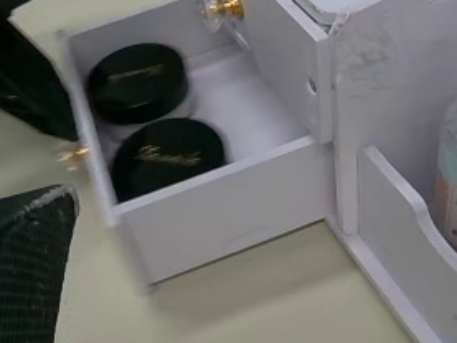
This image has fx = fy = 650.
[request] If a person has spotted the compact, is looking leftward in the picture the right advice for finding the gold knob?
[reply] no
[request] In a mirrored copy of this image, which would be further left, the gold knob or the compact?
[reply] the gold knob
